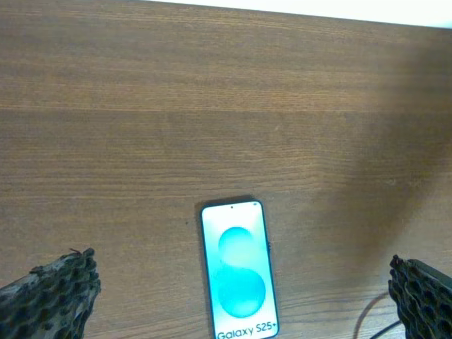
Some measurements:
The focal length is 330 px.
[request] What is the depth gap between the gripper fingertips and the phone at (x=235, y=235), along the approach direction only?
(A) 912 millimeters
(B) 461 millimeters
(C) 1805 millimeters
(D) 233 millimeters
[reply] (D) 233 millimeters
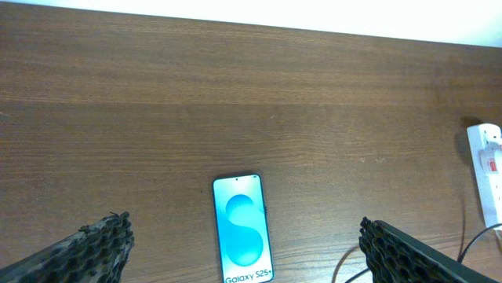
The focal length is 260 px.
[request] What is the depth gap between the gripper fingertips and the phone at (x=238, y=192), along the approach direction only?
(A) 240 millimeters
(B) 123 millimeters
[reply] (A) 240 millimeters
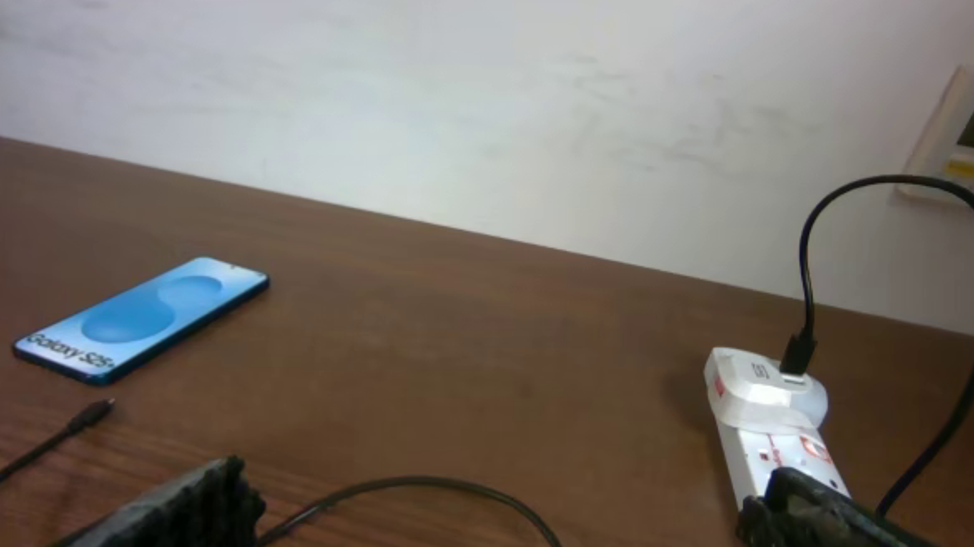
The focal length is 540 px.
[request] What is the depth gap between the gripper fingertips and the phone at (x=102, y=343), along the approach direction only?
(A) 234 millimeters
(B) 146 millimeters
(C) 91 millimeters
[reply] (A) 234 millimeters
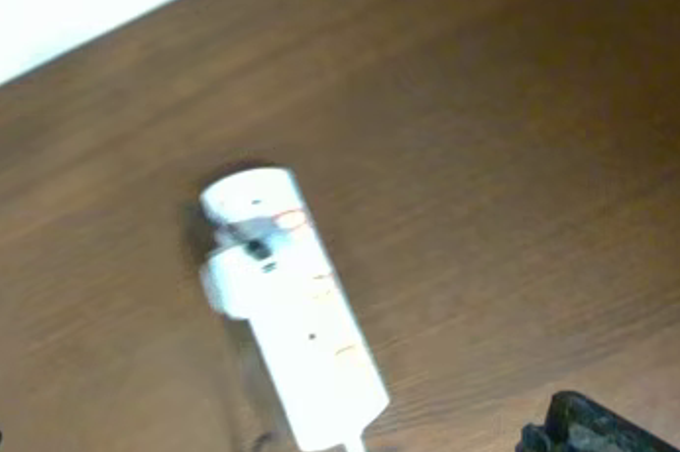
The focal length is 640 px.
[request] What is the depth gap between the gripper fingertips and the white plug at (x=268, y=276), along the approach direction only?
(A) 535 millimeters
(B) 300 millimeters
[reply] (B) 300 millimeters
